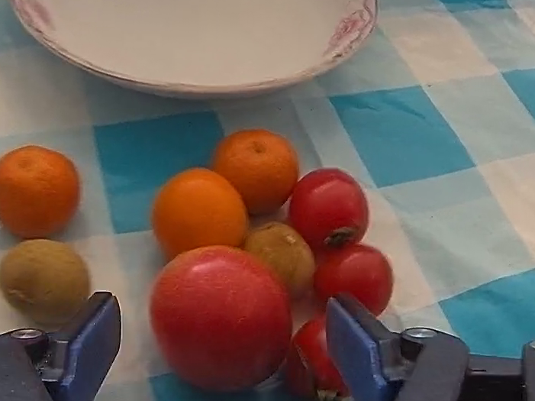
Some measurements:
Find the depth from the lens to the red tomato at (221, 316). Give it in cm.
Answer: That's 14.5 cm.
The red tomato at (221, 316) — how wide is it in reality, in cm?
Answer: Close to 3.8 cm.
